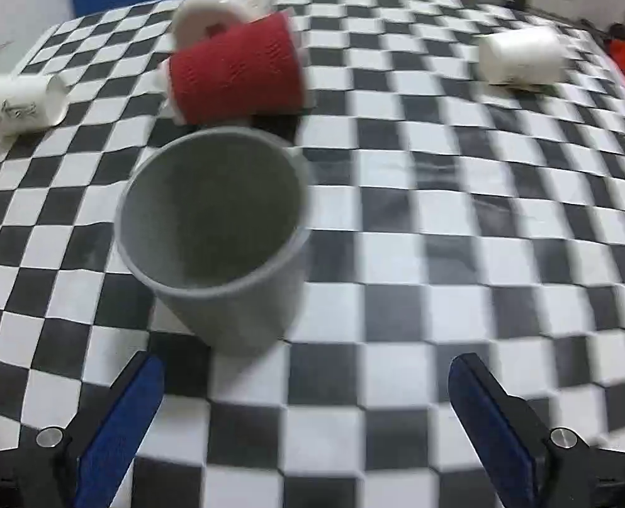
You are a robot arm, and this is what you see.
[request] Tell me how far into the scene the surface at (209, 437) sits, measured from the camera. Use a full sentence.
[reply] From the look of it, the surface at (209, 437) is 6.3 inches from the camera.
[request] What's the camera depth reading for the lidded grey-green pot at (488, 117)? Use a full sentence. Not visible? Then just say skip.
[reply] skip
